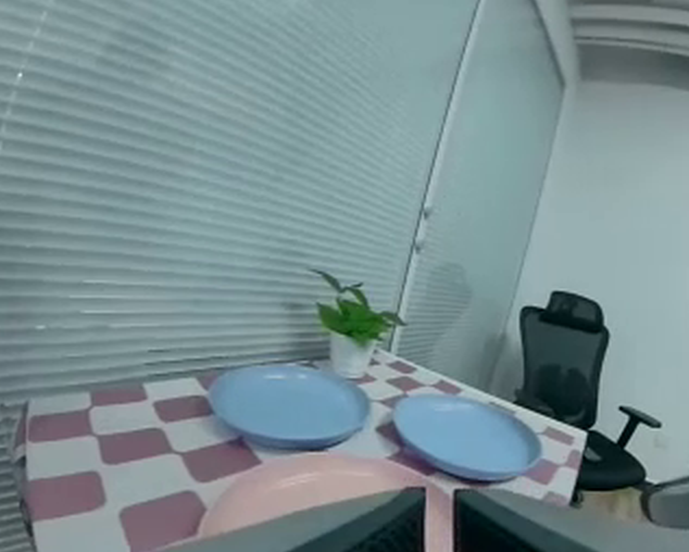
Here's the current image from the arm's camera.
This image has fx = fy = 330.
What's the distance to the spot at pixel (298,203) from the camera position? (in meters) 0.72 m.
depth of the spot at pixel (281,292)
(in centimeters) About 74 cm.
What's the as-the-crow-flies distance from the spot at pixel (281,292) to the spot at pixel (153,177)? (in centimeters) Close to 34 cm.
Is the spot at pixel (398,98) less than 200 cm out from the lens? Yes
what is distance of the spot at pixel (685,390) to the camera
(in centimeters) Somewhere near 108 cm.
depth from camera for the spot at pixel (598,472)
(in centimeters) About 82 cm.
